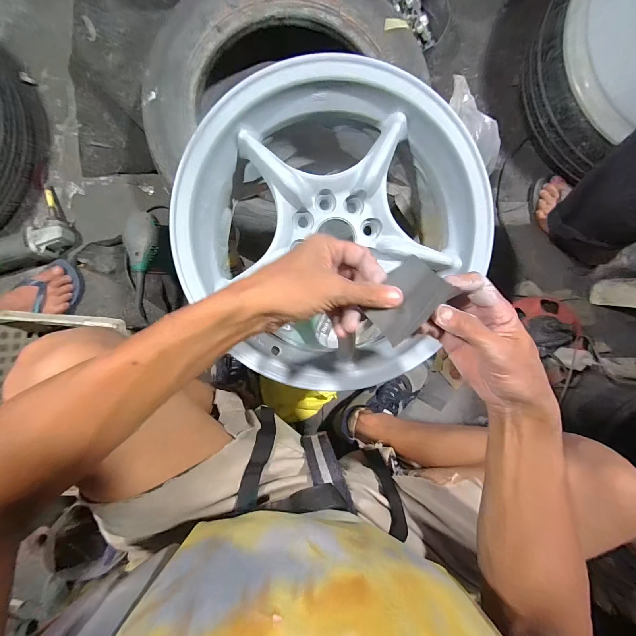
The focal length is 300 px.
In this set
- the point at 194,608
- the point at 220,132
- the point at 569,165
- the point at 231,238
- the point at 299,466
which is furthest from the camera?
the point at 569,165

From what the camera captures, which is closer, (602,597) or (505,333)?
(505,333)

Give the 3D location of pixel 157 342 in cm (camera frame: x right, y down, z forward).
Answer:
(-11.4, 1.7, 21.2)

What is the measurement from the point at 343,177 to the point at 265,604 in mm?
429

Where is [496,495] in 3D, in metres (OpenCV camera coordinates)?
(0.180, 0.180, 0.298)

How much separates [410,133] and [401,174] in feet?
0.335

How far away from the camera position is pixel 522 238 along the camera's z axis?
0.725 metres

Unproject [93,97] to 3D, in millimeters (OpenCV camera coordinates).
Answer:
(-526, -517, 701)

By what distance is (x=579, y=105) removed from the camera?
0.591 metres

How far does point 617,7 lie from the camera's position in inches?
19.82

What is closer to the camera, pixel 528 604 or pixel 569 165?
pixel 528 604

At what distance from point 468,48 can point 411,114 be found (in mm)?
592

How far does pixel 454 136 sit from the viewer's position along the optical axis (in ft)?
1.234

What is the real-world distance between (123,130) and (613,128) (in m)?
1.015

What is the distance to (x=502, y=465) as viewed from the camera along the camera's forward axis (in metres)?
0.293

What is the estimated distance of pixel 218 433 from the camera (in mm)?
384

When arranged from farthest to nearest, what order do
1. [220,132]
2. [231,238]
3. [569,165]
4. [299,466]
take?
[569,165], [231,238], [299,466], [220,132]

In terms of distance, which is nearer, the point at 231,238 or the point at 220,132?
the point at 220,132

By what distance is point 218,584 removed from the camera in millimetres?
212

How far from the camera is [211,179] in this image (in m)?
0.378

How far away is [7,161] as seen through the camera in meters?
0.626

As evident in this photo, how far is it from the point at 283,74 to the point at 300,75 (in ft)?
0.068
